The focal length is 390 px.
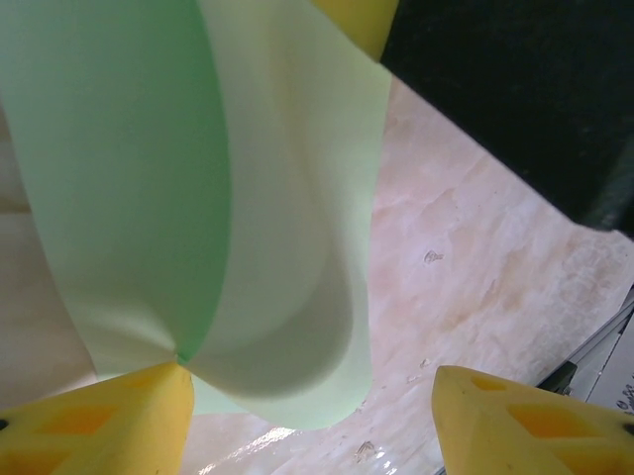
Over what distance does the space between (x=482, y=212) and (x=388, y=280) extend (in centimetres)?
6.0

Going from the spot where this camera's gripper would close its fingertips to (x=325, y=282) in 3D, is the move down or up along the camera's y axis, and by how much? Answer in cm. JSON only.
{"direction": "up", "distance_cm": 2.0}

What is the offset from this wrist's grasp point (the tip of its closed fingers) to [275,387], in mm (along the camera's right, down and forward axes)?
(-13, 17, 41)

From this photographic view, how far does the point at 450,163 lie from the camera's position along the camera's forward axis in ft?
0.48

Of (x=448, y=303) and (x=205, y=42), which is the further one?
(x=448, y=303)

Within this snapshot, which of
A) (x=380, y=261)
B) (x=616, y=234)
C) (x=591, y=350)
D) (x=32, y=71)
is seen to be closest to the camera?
(x=32, y=71)

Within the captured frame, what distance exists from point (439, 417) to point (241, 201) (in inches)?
2.80

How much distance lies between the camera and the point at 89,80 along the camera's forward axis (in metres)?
0.07

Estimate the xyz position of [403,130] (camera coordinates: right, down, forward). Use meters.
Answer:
(0.030, -0.035, 0.124)

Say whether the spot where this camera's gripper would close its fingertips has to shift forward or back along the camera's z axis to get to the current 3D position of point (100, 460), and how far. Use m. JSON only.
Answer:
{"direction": "back", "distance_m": 0.038}

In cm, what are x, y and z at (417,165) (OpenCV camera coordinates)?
(3.7, -2.6, 13.6)

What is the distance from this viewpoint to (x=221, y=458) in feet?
0.45

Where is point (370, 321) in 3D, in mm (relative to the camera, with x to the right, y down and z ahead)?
(24, 32, 157)

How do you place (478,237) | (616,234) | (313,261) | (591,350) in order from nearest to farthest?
(313,261), (478,237), (616,234), (591,350)

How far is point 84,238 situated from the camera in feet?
0.27

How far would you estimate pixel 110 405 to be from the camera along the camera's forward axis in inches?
2.79

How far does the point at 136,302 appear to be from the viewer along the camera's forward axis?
0.09m

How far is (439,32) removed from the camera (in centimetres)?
3.8

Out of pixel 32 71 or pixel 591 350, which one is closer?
pixel 32 71

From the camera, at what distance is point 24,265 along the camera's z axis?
7.7 cm

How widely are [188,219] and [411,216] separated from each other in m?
0.09

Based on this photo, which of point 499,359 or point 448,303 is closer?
point 448,303

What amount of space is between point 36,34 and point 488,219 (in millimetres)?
177

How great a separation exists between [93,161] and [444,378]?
8.7 cm

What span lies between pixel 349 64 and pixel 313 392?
11.6cm

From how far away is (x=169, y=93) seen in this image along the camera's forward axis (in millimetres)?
80

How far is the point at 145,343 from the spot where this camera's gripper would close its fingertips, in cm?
4.4
